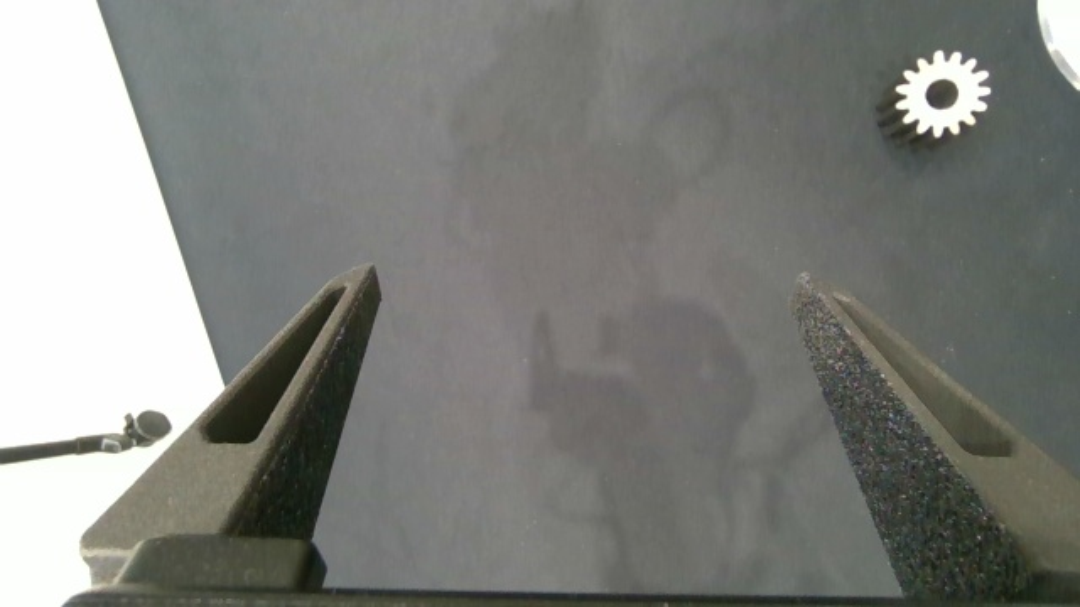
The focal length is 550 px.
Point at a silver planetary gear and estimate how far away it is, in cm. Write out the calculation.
Position in the image: (932, 103)
Edge pixels: (905, 77), (966, 124)
Span in pixels = √((966 - 905)² + (124 - 77)²) = 77 px
True span ≈ 3.8 cm
Distance from the camera = focal length × true span / span in pixels = 550 × 3.8 / 77 = 27.1 cm
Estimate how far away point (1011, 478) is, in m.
0.07
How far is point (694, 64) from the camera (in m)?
0.32
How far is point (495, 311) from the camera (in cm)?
34.7
